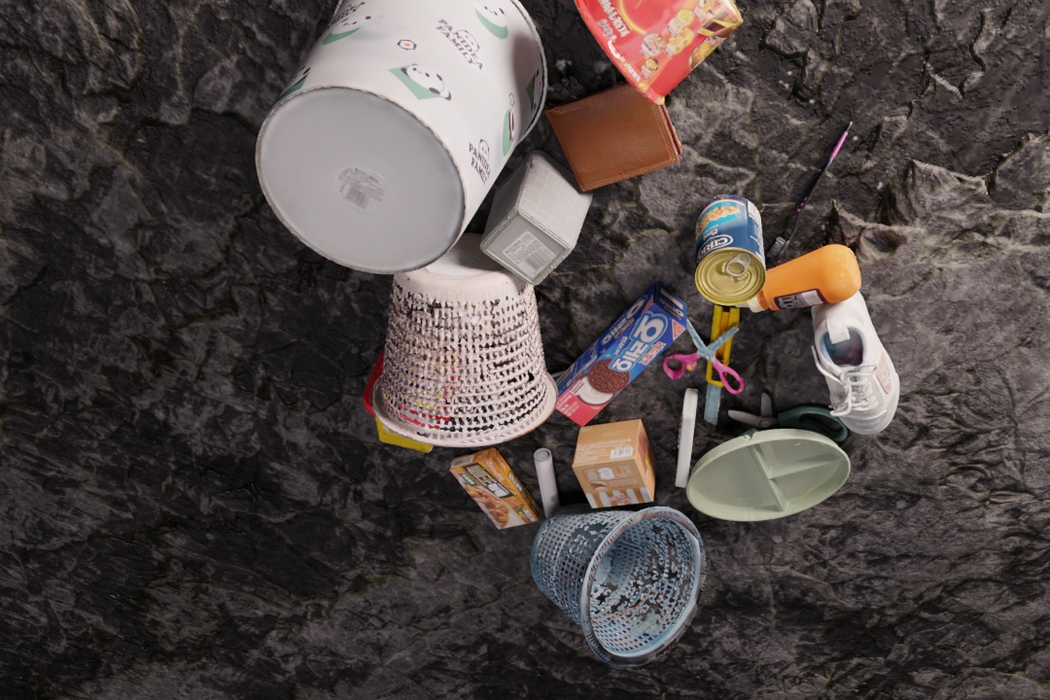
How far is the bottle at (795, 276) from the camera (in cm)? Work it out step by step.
Edges: (741, 305), (858, 265)
Physical span ≈ 14.5 cm
Span in pixels = sqrt((858 - 741)^2 + (305 - 265)^2) = 124 px
Focal length ≈ 890 px
Depth = focal length * physical span / span in pixels = 890 * 14.5 / 124 = 104.1 cm
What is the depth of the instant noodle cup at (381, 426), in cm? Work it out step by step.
Edges: (378, 354), (430, 451)
Physical span ≈ 14.9 cm
Span in pixels = sqrt((430 - 378)^2 + (451 - 354)^2) = 110 px
Depth = focal length * physical span / span in pixels = 890 * 14.9 / 110 = 120.6 cm
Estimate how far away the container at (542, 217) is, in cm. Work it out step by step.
Edges: (569, 180), (498, 264)
Physical span ≈ 12.2 cm
Span in pixels = sqrt((569 - 498)^2 + (264 - 180)^2) = 110 px
Depth = focal length * physical span / span in pixels = 890 * 12.2 / 110 = 98.7 cm
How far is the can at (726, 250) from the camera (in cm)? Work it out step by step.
Edges: (730, 195), (730, 305)
Physical span ≈ 12.2 cm
Span in pixels = 305 - 195 = 110 px
Depth = focal length * physical span / span in pixels = 890 * 12.2 / 110 = 98.7 cm
